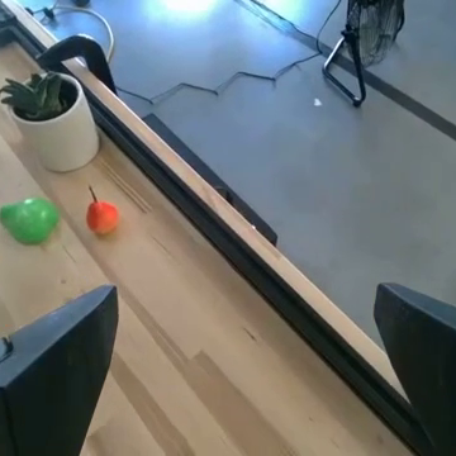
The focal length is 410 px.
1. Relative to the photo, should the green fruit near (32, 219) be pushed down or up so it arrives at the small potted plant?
Up
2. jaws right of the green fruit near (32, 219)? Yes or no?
Yes
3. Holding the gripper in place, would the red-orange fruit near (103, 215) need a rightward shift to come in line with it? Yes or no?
Yes
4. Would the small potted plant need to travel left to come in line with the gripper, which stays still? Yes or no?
No
